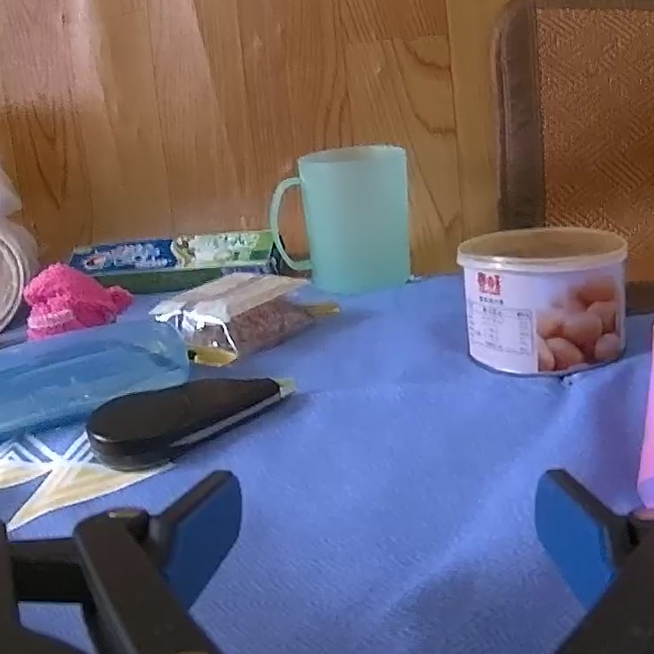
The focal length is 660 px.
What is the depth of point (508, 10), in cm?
48.2
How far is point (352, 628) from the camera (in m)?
0.163
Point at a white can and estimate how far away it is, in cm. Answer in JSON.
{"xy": [547, 288], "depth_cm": 28.5}
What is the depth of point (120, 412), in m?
0.268
